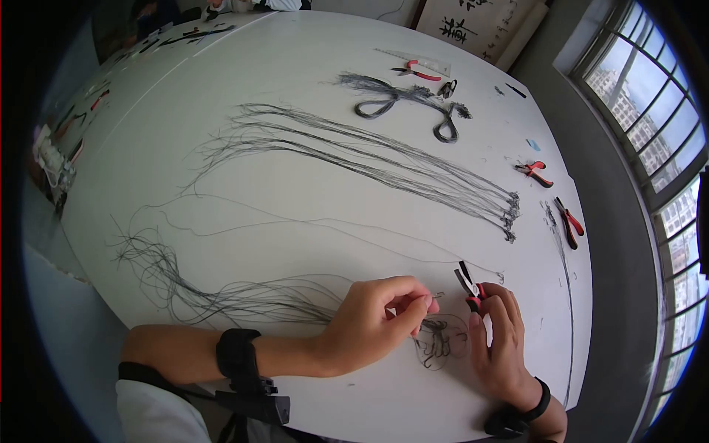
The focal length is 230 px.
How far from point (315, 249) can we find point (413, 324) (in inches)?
5.10

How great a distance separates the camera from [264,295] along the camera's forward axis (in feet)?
0.689

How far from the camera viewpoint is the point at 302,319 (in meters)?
0.210

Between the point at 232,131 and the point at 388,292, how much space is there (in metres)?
0.322

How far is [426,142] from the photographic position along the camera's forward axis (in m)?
0.343

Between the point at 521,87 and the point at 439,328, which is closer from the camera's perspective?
the point at 439,328

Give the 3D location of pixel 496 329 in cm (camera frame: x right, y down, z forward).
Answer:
(12.7, 10.7, 18.4)

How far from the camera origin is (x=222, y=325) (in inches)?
7.22

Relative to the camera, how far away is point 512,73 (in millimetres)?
1162

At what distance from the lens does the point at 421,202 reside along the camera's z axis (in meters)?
0.293

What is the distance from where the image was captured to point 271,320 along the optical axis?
7.96 inches

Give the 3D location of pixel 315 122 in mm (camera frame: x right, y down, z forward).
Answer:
(-83, -156, 317)

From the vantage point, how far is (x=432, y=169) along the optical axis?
0.322 m

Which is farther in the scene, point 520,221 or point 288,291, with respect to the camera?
point 520,221

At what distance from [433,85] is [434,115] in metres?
0.147

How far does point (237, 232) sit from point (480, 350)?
28.4 cm

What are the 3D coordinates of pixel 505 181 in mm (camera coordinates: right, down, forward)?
(244, -77, 353)

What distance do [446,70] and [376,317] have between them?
68.0 cm

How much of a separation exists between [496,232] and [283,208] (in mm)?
296

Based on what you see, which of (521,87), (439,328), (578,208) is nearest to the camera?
(439,328)

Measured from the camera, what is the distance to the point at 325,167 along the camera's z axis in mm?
286

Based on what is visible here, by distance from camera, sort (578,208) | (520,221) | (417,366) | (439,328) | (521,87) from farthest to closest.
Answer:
(521,87) → (578,208) → (520,221) → (439,328) → (417,366)
